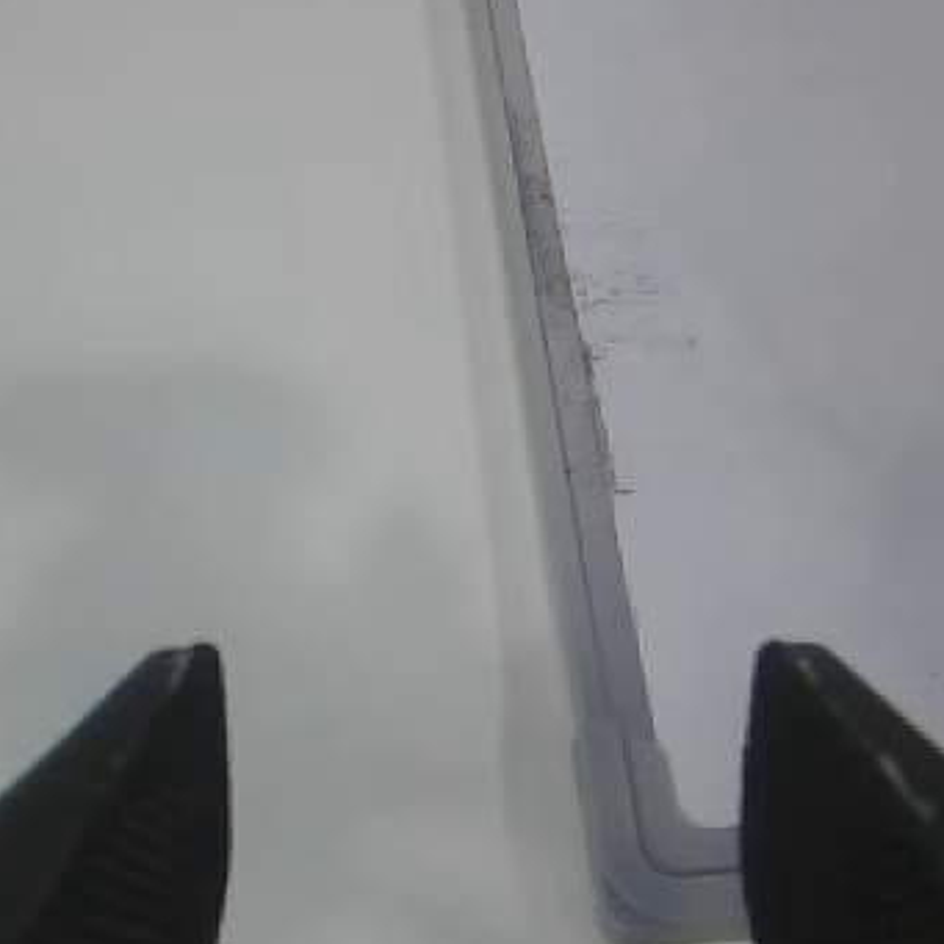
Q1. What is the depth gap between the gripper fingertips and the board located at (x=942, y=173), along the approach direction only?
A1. approximately 330 mm

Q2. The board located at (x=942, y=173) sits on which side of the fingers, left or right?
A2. right

